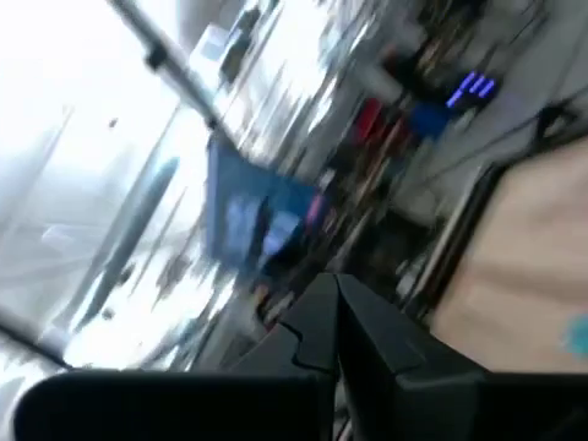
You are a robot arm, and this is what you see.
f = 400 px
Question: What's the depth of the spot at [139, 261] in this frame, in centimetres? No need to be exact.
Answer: 454 cm

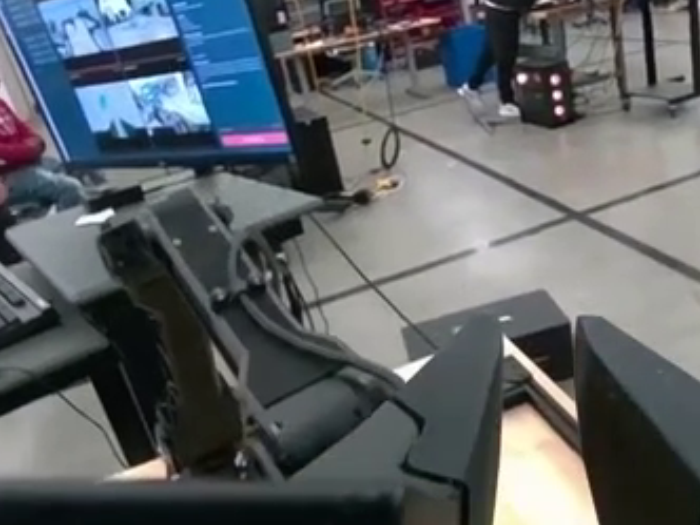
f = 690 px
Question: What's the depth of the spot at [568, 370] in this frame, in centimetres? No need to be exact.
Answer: 222 cm

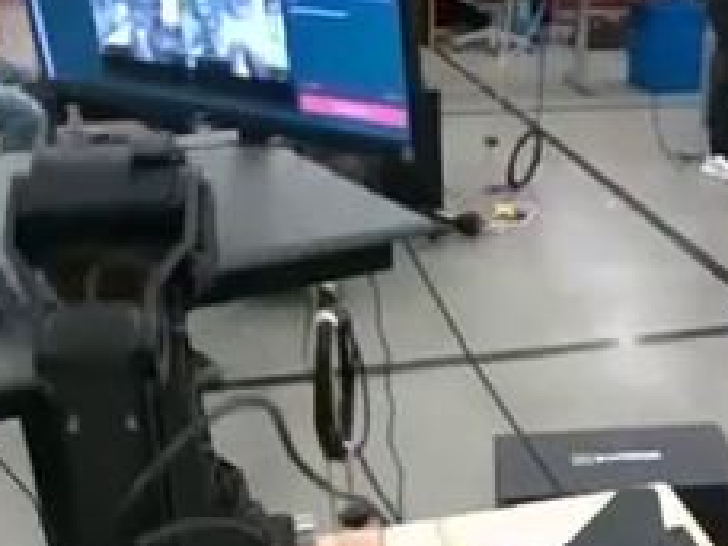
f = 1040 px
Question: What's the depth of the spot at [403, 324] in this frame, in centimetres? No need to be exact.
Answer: 355 cm

